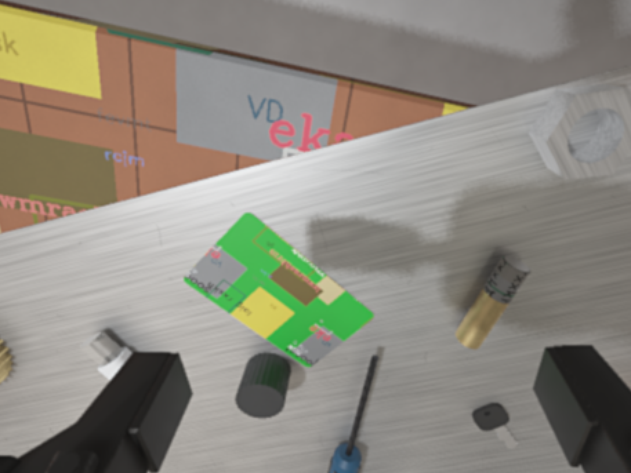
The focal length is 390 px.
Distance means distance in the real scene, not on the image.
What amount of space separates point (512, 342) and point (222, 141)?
0.182m

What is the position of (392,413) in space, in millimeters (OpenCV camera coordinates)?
(49, 111, 237)

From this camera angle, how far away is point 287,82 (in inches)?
6.27

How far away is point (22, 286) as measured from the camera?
0.217 metres

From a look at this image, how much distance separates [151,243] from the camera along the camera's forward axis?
198 mm

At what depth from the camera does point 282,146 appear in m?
0.171

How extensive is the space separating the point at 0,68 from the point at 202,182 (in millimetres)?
85

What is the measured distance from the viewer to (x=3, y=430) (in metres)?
0.272

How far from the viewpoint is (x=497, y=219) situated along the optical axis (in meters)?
0.174

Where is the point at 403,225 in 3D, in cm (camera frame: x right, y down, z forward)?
(4.2, -0.5, 18.0)

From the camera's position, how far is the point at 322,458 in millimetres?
262

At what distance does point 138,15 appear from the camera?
0.801 meters

